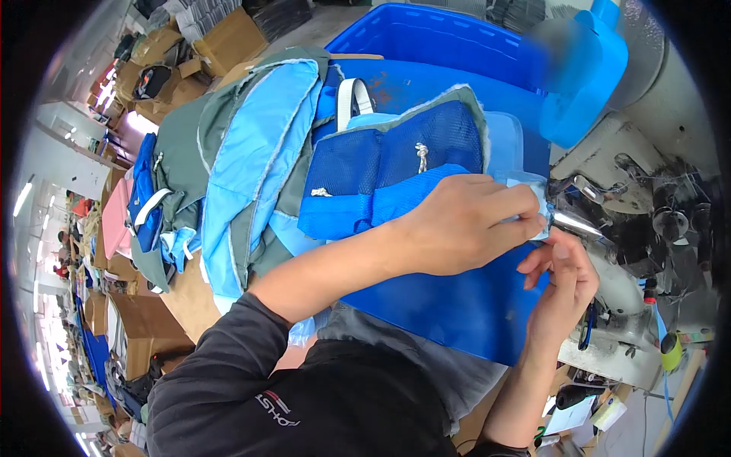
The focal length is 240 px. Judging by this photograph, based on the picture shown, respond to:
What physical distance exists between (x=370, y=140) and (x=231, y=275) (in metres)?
0.369

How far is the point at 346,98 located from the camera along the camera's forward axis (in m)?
0.413

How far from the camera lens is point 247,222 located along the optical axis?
15.42 inches

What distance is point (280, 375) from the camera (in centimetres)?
27.7

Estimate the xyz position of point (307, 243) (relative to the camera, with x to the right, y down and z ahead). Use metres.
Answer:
(-0.113, 0.009, 0.401)

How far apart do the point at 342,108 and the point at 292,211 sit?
0.230 m

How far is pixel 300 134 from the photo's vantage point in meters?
0.408

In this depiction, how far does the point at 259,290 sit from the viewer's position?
0.283 metres

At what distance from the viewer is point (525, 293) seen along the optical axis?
30.1cm

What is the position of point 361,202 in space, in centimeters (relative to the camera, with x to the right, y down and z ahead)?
(-1.4, -5.0, 32.9)

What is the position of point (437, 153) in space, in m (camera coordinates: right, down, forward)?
(0.086, -0.111, 0.286)

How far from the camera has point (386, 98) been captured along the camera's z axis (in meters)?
0.445

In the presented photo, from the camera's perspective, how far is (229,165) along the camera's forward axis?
14.61 inches

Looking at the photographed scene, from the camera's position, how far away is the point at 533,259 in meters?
0.180
